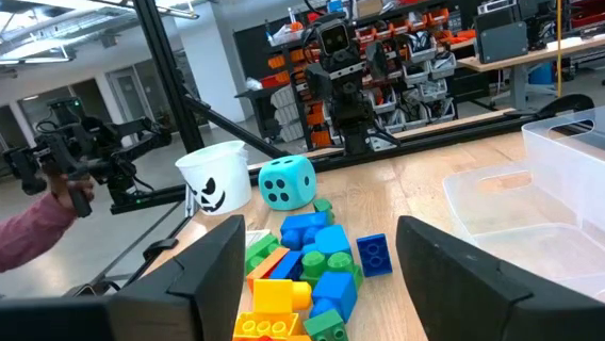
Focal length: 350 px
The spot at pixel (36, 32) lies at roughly 15 ft from the camera.
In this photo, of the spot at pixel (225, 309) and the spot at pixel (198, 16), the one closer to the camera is the spot at pixel (225, 309).
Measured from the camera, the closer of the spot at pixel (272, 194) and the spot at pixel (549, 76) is the spot at pixel (272, 194).
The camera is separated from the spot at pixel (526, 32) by 7 ft.
